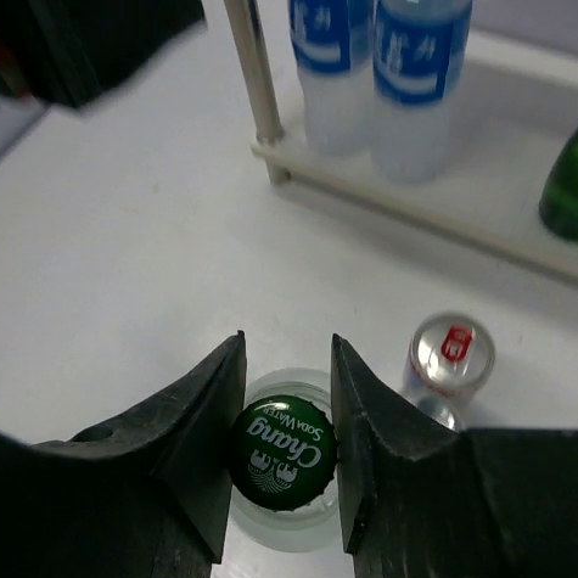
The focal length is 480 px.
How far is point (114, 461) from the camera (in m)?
0.05
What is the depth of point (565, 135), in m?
0.44
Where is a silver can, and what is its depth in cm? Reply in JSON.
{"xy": [452, 353], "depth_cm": 29.6}
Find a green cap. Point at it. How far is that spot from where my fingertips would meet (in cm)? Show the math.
Where the fingertips would meet: at (287, 349), depth ~ 14.9 cm
Green cap: at (284, 454), depth ~ 10.8 cm
Forward = object depth - fingertip depth = 10.8 - 14.9 = -4.1 cm
Right of the fingertips ~ 0.1 cm
Down from the fingertips ~ 1.9 cm
Straight-line distance = sqrt(forward**2 + right**2 + down**2) = sqrt((-4.1)**2 + 0.1**2 + 1.9**2) = 4.5 cm
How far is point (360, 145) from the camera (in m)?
0.45
